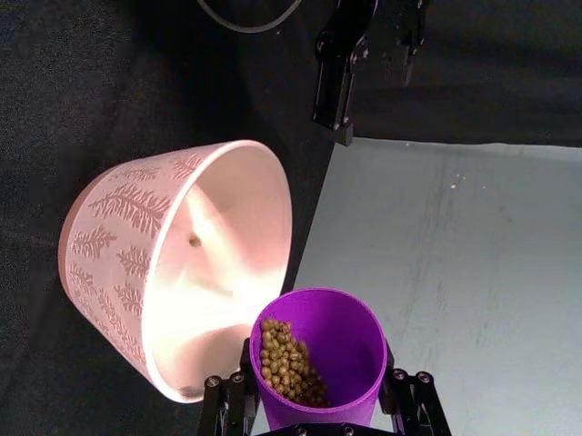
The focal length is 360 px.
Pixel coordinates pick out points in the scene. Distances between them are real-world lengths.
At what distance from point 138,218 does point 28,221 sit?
6.1cm

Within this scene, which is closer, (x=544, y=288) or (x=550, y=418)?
(x=550, y=418)

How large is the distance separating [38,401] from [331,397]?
0.504 ft

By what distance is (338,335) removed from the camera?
162 mm

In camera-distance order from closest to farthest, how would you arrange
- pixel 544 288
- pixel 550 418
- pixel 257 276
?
pixel 257 276
pixel 550 418
pixel 544 288

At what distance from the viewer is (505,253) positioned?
2.278 feet

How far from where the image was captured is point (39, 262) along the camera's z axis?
0.17 meters

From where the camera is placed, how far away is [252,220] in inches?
9.74

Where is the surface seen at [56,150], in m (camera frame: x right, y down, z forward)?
(-0.110, -0.032, 0.168)

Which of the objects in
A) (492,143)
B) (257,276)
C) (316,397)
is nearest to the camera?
(316,397)

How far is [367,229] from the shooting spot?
2.600ft

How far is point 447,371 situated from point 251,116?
23.93 inches

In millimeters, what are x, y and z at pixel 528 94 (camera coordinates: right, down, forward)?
(449, -233, 667)

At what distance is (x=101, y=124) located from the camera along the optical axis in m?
0.19

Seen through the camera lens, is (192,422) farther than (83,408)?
Yes

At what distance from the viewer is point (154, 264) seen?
13.4 centimetres

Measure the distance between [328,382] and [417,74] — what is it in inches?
28.33

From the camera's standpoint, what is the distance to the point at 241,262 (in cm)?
25.6

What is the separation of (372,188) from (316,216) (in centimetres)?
14.4

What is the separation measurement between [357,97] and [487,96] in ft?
0.85

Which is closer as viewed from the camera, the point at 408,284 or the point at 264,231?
the point at 264,231

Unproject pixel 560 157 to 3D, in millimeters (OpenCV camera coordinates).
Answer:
(545, -124, 714)

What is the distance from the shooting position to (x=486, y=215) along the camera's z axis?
0.73 m
